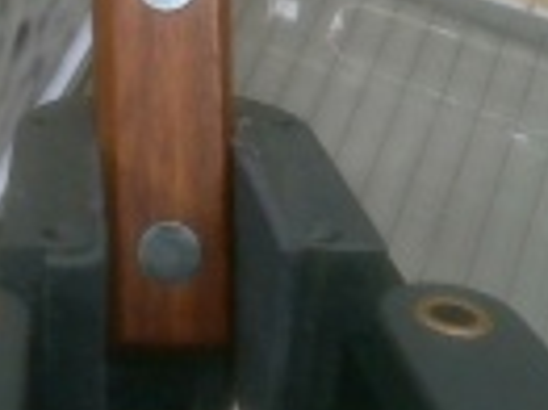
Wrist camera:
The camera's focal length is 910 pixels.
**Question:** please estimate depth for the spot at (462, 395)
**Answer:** 0.066 metres

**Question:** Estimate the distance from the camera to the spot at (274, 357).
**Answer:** 0.081 metres

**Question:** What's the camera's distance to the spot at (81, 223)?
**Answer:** 0.078 metres

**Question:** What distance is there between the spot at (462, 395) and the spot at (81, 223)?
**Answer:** 0.033 metres

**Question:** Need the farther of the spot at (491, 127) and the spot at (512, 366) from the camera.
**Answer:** the spot at (491, 127)

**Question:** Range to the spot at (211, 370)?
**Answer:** 0.091 metres

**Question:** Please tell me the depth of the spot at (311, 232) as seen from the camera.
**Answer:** 0.079 metres

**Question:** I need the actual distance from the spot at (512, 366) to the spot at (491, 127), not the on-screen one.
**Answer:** 0.207 metres

